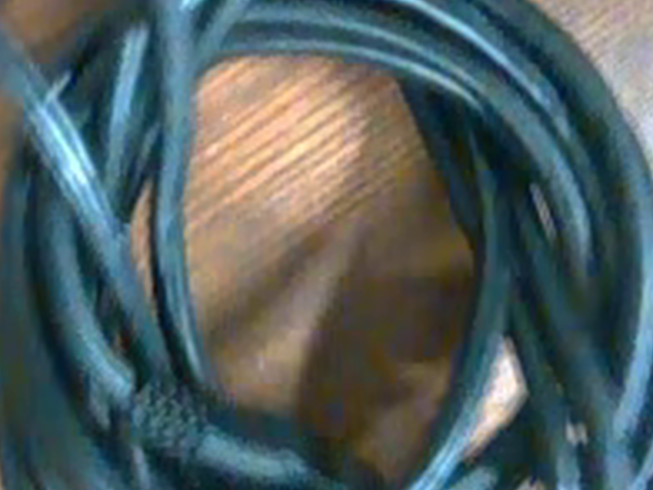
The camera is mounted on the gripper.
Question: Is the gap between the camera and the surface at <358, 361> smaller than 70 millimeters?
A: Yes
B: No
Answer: B

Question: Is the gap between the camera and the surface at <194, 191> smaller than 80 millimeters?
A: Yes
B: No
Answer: B

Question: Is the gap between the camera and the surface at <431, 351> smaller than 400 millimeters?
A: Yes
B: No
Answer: A

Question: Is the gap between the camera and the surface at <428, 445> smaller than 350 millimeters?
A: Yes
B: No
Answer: A

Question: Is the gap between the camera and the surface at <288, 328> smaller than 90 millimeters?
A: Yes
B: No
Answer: B

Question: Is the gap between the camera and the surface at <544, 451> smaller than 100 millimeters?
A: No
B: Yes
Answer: A

